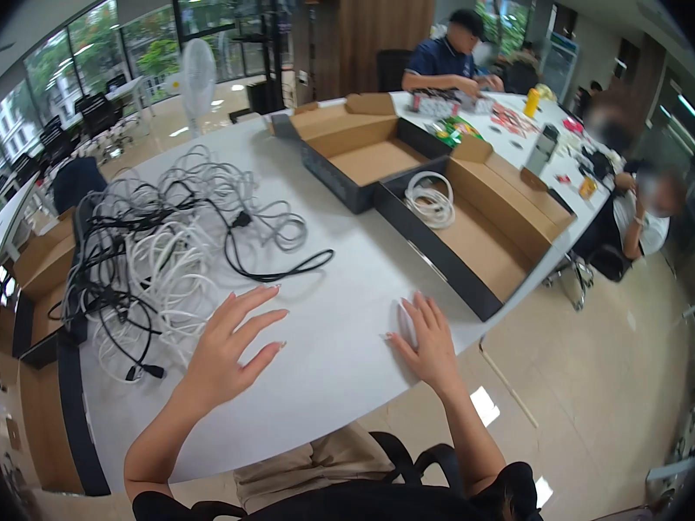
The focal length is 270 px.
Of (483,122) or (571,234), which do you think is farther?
(483,122)

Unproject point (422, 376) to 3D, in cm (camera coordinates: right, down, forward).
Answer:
(11.0, 17.0, 35.3)

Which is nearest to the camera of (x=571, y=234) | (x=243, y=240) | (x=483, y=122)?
(x=243, y=240)

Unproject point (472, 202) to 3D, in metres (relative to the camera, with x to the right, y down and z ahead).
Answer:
(0.320, -0.149, 0.619)

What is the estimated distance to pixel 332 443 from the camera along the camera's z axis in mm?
451

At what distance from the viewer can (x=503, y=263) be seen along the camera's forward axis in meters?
0.487

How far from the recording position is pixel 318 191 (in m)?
0.599

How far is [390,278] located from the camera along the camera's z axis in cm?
47.8

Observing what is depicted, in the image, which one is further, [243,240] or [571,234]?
[571,234]

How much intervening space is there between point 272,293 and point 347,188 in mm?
323

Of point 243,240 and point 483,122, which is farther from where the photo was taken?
point 483,122

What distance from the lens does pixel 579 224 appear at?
0.606 meters

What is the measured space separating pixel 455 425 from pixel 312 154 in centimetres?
62.1

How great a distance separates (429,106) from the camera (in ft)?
2.897

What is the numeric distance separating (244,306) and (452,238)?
1.451 feet

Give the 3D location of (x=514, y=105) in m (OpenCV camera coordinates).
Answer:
(1.005, -0.922, 1.159)

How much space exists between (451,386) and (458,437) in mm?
98

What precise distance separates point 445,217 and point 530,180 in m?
0.380

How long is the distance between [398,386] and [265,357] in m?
0.216

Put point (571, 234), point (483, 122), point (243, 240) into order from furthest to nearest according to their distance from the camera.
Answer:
point (483, 122)
point (571, 234)
point (243, 240)

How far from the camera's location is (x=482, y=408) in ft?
9.962

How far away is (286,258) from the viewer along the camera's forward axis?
1.606ft

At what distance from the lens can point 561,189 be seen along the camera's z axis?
2.329 feet
